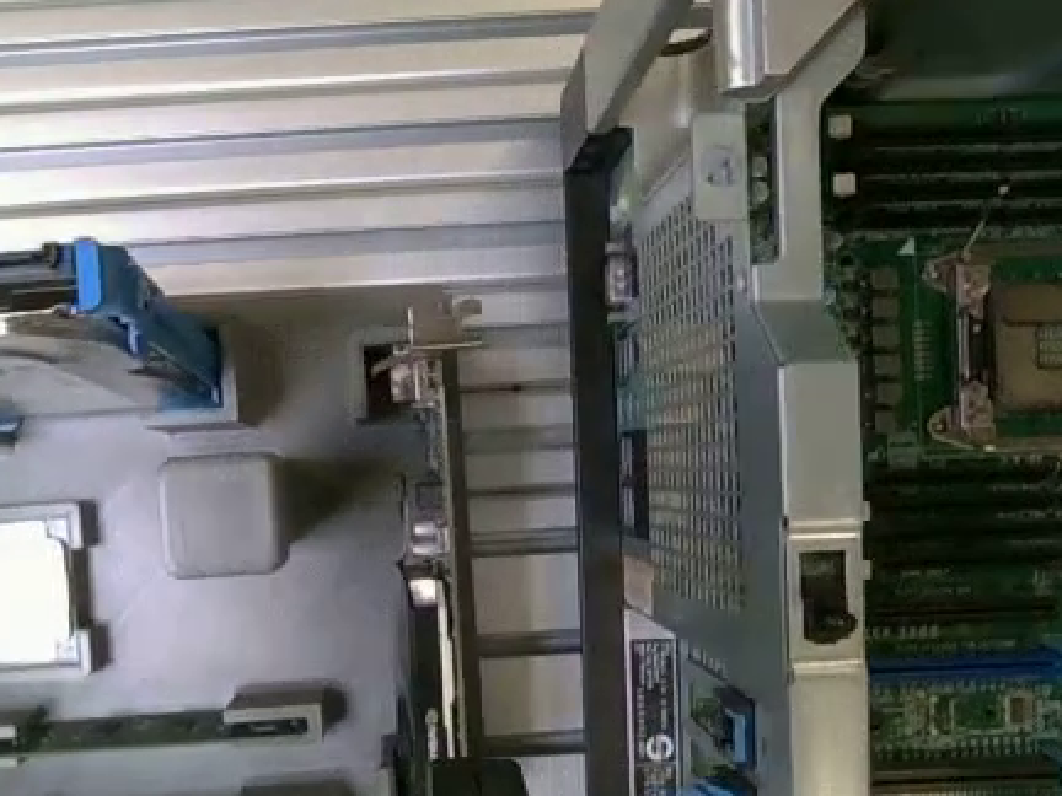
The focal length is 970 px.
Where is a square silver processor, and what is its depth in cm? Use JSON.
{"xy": [13, 556], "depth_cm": 35.3}
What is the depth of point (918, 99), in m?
0.351
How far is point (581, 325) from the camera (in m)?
0.355
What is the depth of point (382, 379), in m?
0.329
